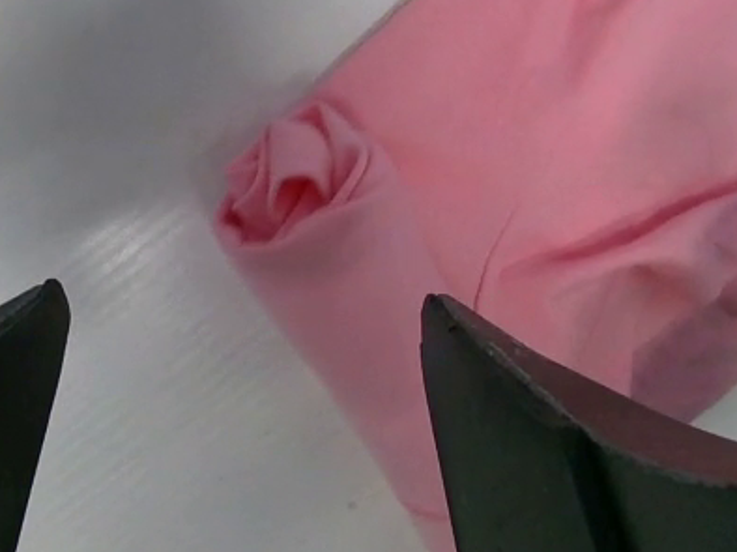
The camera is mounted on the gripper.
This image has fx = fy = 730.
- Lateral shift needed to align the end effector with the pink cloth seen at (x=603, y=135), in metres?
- right by 0.122 m
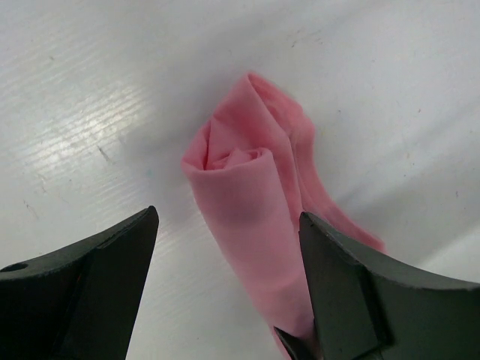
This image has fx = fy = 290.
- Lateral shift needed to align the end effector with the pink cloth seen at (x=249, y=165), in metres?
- right by 0.012 m
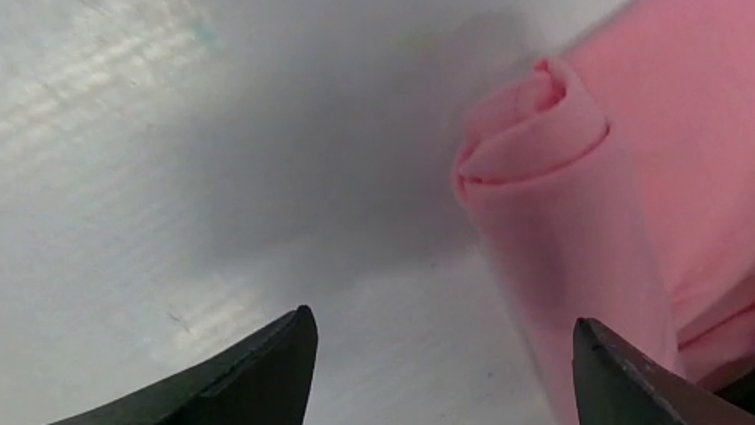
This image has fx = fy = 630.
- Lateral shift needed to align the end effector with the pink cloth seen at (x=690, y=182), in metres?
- right by 0.083 m
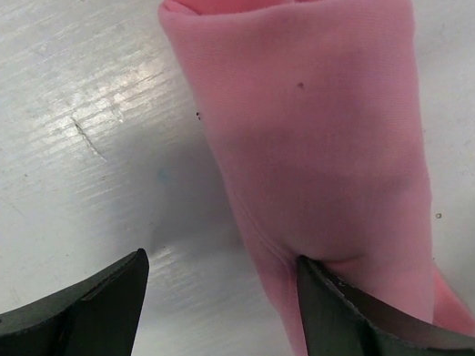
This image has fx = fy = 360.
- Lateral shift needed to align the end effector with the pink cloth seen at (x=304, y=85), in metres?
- right by 0.032 m
